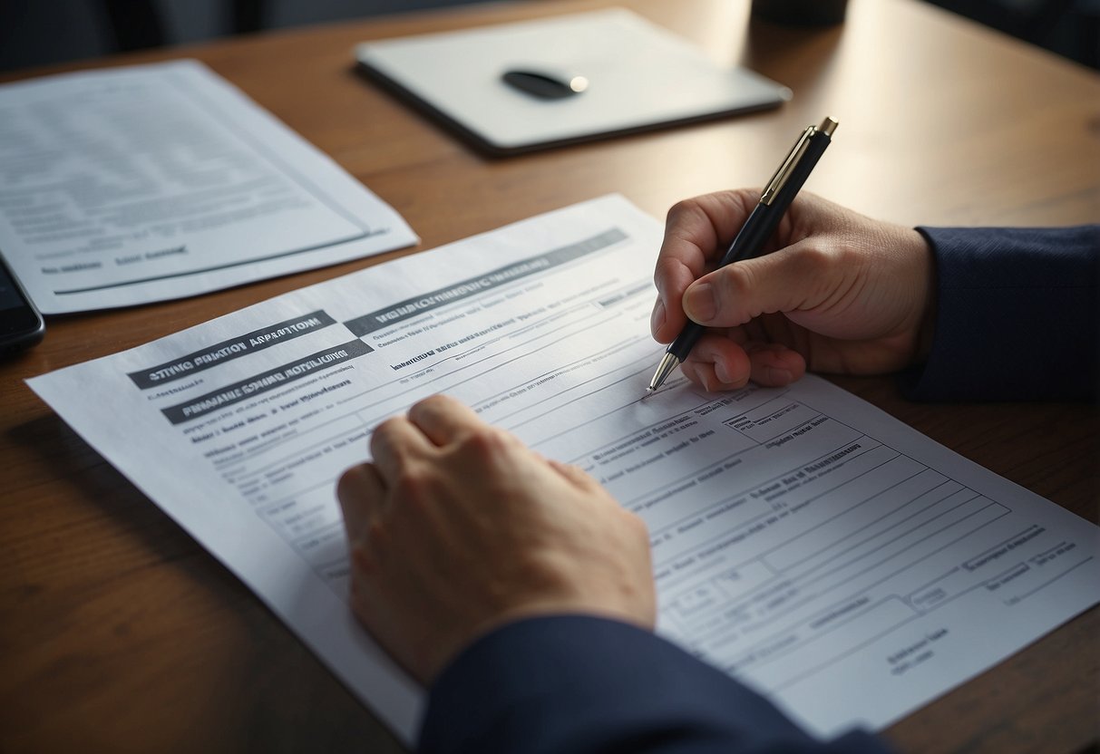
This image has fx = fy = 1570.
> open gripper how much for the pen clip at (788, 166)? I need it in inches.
Probably around 0.2 in.
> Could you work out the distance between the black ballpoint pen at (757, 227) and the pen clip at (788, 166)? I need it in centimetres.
~2.7 cm
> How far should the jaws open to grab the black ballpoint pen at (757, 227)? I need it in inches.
That'd be about 0.4 in.
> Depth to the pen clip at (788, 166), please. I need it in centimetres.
It's about 62.1 cm away.
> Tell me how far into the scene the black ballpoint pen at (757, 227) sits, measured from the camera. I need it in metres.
Looks like 0.623 m.
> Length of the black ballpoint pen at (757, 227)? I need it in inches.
Maybe 5.2 in.
